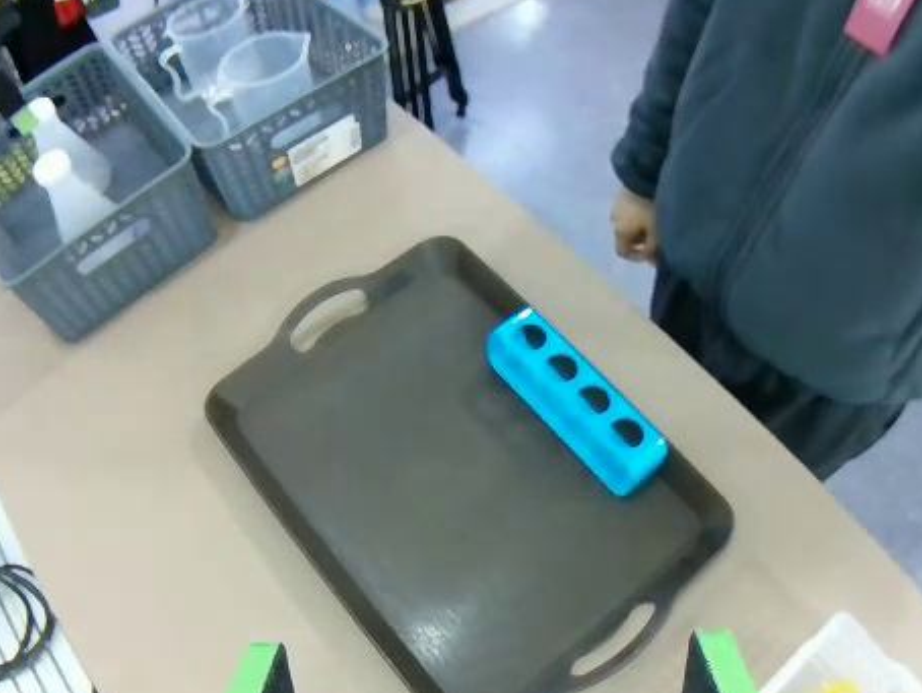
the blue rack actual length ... 18cm
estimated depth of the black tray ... 59cm
